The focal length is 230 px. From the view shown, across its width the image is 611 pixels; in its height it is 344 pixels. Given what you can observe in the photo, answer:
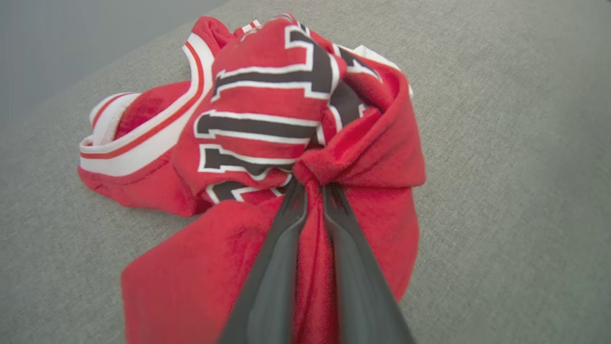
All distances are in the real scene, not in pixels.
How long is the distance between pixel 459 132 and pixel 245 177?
159 mm

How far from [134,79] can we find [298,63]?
198 millimetres

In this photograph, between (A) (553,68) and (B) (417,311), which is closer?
(B) (417,311)

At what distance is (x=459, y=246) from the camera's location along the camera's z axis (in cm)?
13.2

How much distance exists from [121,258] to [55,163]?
101mm

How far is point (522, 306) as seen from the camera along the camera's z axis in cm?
12.0

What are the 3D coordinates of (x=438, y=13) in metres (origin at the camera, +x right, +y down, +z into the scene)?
(0.151, -0.170, 0.255)

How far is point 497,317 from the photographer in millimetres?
117

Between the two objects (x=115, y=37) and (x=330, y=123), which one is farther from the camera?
(x=115, y=37)

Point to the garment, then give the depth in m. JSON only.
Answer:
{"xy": [268, 110], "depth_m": 0.090}

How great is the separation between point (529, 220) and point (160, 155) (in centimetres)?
22.8

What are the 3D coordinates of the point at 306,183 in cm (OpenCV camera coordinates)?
(0.1, 0.8, 9.5)

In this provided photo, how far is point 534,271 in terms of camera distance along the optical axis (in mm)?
128

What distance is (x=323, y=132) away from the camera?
0.309ft

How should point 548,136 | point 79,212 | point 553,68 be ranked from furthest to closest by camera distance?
point 553,68 → point 548,136 → point 79,212

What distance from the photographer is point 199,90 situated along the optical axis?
0.144 meters

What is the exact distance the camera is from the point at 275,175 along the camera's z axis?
0.331 ft

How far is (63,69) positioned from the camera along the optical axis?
39.0cm
